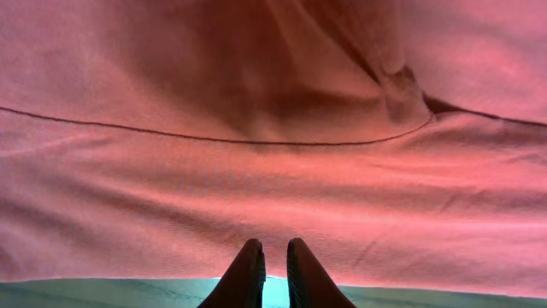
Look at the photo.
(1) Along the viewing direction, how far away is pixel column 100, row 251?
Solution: 6 inches
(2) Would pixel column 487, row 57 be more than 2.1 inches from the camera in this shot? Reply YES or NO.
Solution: YES
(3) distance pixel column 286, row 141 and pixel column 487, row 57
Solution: 4 inches
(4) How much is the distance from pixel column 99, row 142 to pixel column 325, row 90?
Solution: 4 inches
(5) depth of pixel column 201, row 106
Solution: 5 inches
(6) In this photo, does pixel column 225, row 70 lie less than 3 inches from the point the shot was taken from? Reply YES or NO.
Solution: NO
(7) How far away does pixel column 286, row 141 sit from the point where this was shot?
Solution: 5 inches
